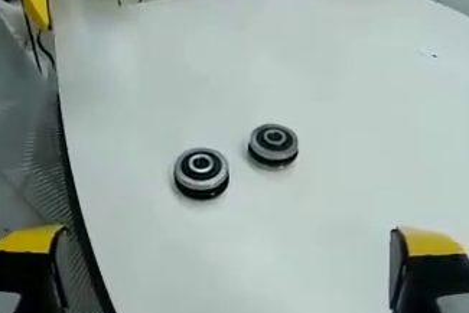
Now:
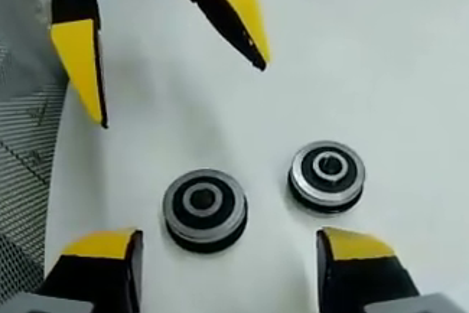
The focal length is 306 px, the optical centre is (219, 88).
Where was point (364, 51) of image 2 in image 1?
[285, 68]
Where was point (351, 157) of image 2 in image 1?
[288, 132]
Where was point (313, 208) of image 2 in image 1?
[266, 163]
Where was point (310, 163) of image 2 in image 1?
[262, 136]
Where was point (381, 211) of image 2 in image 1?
[318, 167]
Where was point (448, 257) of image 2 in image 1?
[365, 185]
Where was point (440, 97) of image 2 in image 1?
[345, 93]
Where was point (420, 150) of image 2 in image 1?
[333, 127]
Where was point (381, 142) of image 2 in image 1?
[304, 124]
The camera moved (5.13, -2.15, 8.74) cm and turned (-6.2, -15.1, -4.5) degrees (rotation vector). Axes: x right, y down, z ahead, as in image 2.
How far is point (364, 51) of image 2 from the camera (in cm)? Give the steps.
In image 1: (285, 68)
Lens distortion: too large to triangulate
Estimated depth ≈ 27.7 cm
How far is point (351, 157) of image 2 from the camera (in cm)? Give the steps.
In image 1: (288, 132)
Lens distortion: too large to triangulate
Estimated depth ≈ 15.6 cm
